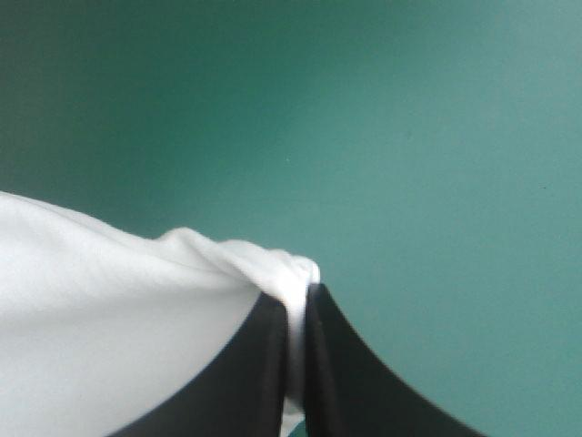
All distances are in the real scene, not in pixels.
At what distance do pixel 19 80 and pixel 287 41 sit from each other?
16.1 centimetres

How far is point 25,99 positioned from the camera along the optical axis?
259 millimetres

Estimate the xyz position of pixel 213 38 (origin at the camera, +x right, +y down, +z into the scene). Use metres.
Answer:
(-0.048, -0.100, 0.284)

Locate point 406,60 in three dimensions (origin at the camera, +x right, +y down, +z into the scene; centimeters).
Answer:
(7.4, -8.7, 28.7)

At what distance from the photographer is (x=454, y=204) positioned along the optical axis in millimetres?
253

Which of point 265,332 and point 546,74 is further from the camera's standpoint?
point 546,74

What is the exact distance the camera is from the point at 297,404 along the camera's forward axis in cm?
10.8

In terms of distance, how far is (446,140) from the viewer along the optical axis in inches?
10.54

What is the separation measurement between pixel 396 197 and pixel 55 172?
0.614 feet

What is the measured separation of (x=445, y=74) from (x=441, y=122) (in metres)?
0.036

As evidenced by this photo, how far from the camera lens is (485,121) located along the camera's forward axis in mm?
274

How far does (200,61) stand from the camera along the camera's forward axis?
0.277 m

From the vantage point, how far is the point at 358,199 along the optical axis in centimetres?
25.1

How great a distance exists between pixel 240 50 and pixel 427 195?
14.4 cm

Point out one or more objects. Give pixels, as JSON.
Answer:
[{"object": "cloth", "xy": [137, 309]}]

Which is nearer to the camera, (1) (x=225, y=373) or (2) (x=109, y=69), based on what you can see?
(1) (x=225, y=373)

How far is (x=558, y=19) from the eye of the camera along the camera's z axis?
1.012 feet
